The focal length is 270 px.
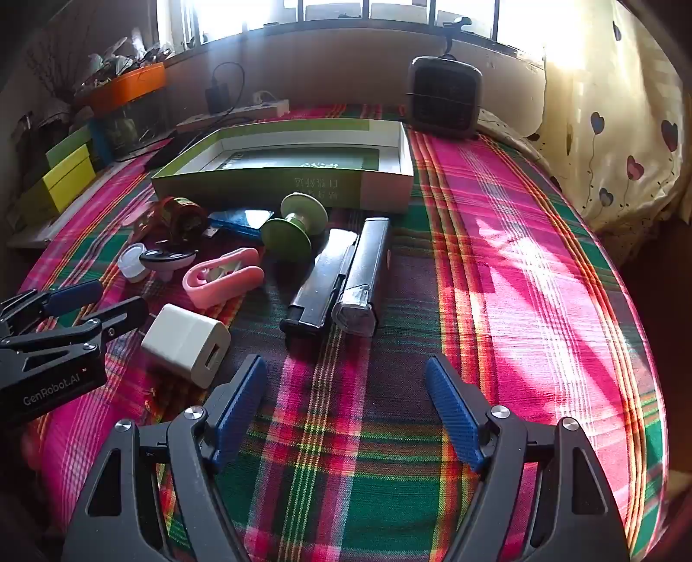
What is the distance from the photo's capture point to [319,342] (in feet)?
0.427

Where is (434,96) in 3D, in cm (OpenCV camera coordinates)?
(13.5, -29.0, 30.4)

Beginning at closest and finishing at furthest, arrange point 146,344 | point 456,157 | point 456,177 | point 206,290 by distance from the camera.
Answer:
point 146,344, point 206,290, point 456,177, point 456,157

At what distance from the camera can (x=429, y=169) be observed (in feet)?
0.834

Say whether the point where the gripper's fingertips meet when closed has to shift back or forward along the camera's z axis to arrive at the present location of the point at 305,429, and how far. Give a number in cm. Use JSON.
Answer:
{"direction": "back", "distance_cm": 2.7}

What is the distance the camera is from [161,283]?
15.5cm

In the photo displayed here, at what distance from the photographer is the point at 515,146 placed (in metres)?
0.358

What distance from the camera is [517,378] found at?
112 mm

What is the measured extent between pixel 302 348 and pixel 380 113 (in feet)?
1.593

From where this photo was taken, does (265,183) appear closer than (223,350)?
No

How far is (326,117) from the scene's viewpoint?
403mm

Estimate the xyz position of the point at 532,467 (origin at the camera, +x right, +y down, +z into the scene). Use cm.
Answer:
(9.0, 8.4, 8.1)

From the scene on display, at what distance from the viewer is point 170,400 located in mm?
105

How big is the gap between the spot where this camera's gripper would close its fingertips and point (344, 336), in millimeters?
14

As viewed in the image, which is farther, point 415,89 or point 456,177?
point 415,89

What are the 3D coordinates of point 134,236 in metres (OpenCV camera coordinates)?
(-0.189, -0.048, 0.181)

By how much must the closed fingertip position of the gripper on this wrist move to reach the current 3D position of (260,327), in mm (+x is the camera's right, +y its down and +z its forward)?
(-45, -17, 6)

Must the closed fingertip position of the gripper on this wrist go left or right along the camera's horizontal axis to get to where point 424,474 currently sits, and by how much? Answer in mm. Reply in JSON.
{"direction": "right", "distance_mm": 32}

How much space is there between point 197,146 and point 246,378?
29.2 centimetres

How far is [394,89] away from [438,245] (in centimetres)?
48.4

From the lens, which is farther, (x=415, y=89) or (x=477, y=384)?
(x=415, y=89)

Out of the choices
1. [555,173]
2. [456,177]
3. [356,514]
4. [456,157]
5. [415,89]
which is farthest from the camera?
[555,173]

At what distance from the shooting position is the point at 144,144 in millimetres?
448

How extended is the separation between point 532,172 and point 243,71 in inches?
24.59

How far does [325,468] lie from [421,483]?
0.133 feet

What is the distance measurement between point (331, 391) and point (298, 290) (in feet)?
0.183

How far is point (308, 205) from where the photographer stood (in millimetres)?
159
